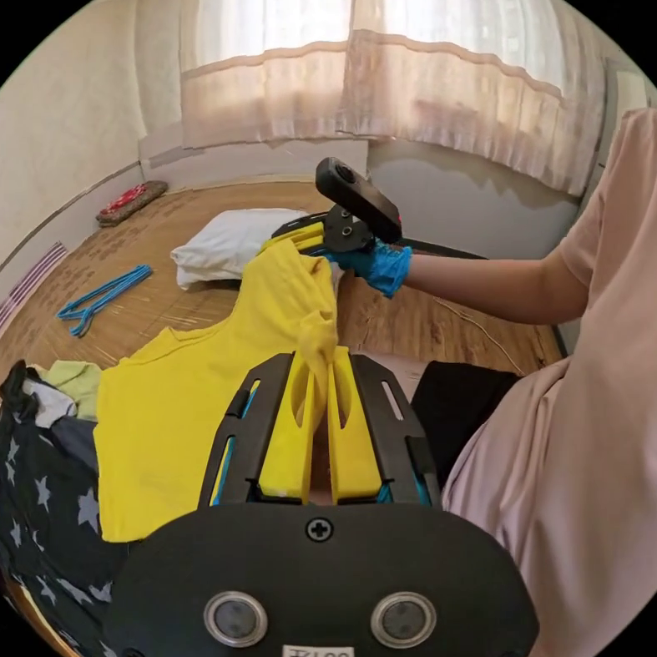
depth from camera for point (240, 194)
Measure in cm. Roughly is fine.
About 121 cm
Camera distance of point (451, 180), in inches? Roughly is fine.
About 52 in
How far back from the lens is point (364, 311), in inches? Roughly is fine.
About 53 in
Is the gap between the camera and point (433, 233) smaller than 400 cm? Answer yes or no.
Yes
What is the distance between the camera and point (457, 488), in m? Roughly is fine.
About 0.18 m
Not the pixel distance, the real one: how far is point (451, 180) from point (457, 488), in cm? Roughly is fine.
About 179 cm
